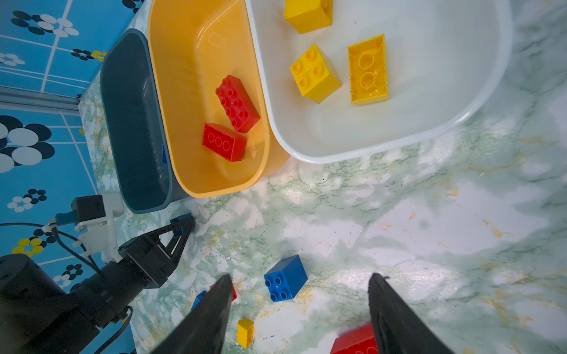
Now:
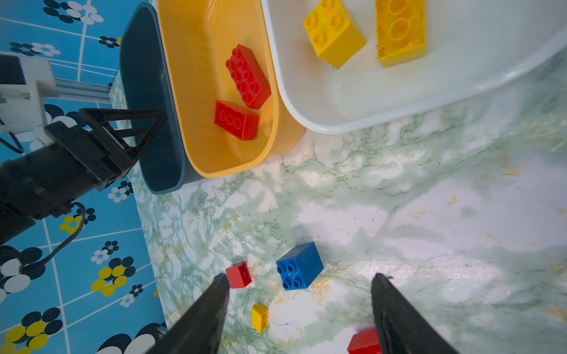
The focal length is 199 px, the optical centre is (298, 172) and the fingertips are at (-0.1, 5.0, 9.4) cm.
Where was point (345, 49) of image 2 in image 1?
[324, 90]
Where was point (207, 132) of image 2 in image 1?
[195, 153]
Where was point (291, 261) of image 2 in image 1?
[278, 274]
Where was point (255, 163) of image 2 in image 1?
[246, 185]
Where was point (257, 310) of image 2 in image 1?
[242, 325]
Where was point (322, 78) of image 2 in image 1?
[305, 110]
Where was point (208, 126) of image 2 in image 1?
[196, 146]
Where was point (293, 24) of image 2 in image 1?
[278, 62]
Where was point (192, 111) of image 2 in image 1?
[181, 133]
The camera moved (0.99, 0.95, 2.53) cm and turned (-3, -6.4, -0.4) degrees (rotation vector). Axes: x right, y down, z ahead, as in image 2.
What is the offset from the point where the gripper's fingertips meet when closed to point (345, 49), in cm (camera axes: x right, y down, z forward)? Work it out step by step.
Same point in image 1: (324, 90)
Lens distortion: small
With the camera's turn undone = (324, 90) rotated by (3, 6.4, 0.4) degrees = (349, 76)
Shift in y = 76 - 49 = 27 px
Pixels from centre = 76 - 172 = -96 px
Depth = (focal length * move down - pixels from centre * move ahead) / shift = (199 * 0.95 - (-96) * 2.53) / 27 = (189.05 - (-242.88)) / 27 = 431.93 / 27 = 16.0 cm
Right of the camera: about 3.7 cm
Down from the camera: about -9.3 cm
From the fingertips = (right, down, depth) - fingertips = (3.7, -9.3, 16.0) - (-0.1, 5.0, 9.4) = (3.8, -14.3, 6.6) cm
Between the fingers? no
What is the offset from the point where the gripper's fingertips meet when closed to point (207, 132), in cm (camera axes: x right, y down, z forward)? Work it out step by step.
Same point in image 1: (195, 153)
Lens distortion: small
With the camera's turn undone = (195, 153) rotated by (3, 6.4, 0.4) degrees = (221, 143)
Shift in x = 221 - 207 = 14 px
Pixels from centre = 221 - 298 = -77 px
Depth = (focal length * move right - pixels from centre * move ahead) / shift = (199 * 0.99 - (-77) * 2.53) / 14 = (197.01 - (-194.81)) / 14 = 391.82 / 14 = 28.0 cm
Right of the camera: about -12.9 cm
Down from the camera: about -5.3 cm
From the fingertips = (right, down, depth) - fingertips = (-12.9, -5.3, 28.0) - (-0.1, 5.0, 9.4) = (-12.8, -10.3, 18.6) cm
Between the fingers? no
